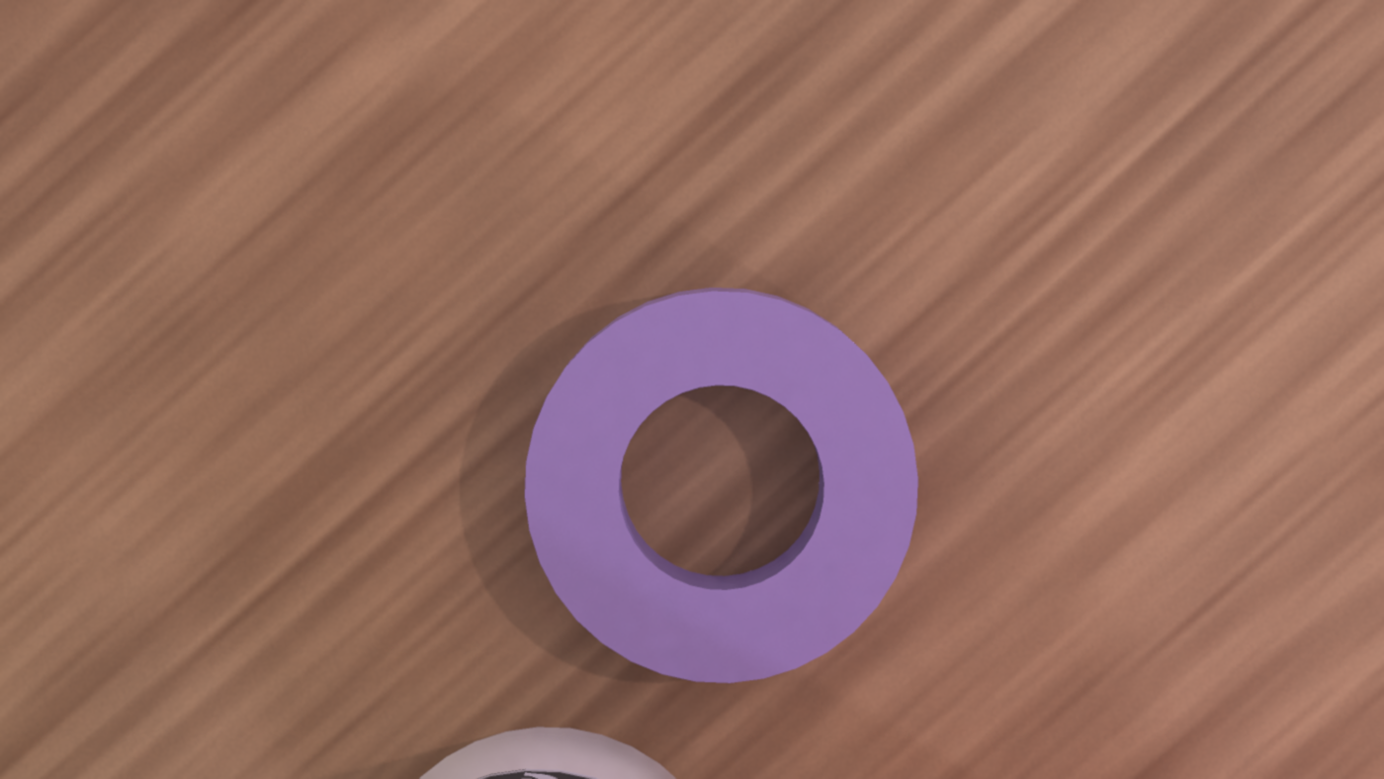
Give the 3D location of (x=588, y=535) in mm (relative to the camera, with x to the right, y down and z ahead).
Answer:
(-16, 23, 532)

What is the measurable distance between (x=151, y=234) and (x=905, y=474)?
127 millimetres

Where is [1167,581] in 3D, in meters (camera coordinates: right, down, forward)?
(0.077, 0.031, 0.552)

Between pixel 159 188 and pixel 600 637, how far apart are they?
101 mm

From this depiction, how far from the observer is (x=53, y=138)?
0.547 meters

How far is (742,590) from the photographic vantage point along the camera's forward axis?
0.533 m

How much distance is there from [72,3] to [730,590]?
14.1cm

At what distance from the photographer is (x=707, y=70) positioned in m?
0.547

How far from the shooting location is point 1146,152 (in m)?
0.547

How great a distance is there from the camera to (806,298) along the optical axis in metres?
0.549

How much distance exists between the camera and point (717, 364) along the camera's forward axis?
0.530 metres

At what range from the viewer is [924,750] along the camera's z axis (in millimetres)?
553

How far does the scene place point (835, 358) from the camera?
0.530m

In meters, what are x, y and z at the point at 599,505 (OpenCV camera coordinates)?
(-0.014, 0.018, 0.532)

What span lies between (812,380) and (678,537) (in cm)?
3.9

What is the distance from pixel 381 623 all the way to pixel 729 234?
0.084 metres

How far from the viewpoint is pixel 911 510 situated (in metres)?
0.532

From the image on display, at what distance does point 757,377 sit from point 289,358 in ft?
0.253
